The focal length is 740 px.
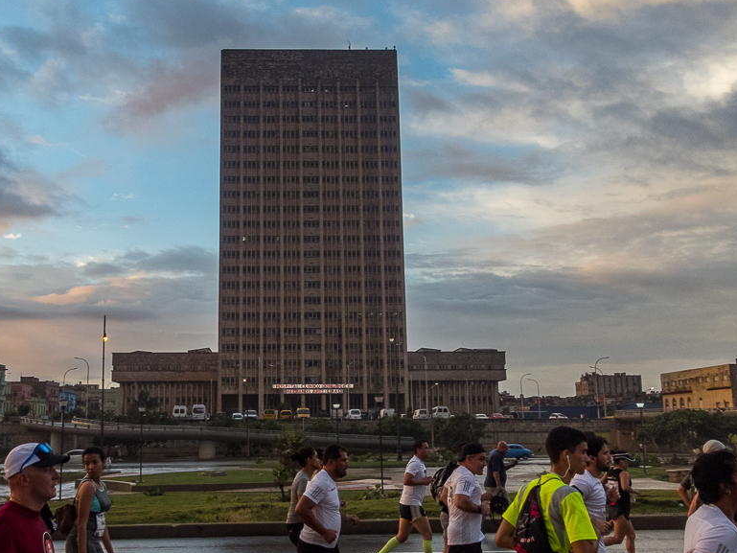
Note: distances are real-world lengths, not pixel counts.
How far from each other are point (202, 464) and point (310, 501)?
178 feet

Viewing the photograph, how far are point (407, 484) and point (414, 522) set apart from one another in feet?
1.77

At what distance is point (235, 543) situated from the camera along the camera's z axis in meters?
14.1

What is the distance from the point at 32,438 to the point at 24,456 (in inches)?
3155

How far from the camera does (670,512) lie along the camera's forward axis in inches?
705

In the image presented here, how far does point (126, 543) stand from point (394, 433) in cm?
6407

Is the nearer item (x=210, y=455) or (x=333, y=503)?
(x=333, y=503)

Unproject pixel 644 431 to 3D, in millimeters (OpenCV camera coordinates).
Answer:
(23432, 13385, 66797)

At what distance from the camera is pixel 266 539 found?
48.7 ft

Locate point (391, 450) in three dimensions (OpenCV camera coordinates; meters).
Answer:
(2.20, 18.41, 78.75)

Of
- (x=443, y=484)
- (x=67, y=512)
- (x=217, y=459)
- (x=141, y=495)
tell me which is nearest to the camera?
(x=67, y=512)

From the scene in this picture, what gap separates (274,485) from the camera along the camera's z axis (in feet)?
94.1

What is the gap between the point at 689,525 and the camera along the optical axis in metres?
4.82

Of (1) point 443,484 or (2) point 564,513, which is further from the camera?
(1) point 443,484

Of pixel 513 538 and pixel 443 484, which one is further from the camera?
pixel 443 484

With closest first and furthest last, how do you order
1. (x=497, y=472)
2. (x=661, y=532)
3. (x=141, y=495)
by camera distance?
(x=497, y=472)
(x=661, y=532)
(x=141, y=495)

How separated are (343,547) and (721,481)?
959 centimetres

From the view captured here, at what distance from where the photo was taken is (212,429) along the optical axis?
7687cm

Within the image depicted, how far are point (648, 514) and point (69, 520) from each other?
14076 millimetres

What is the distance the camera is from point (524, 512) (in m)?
5.18

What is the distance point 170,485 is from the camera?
100ft

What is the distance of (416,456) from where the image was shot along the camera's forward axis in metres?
11.4

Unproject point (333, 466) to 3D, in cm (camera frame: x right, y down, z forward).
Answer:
(-40, 205, 799)
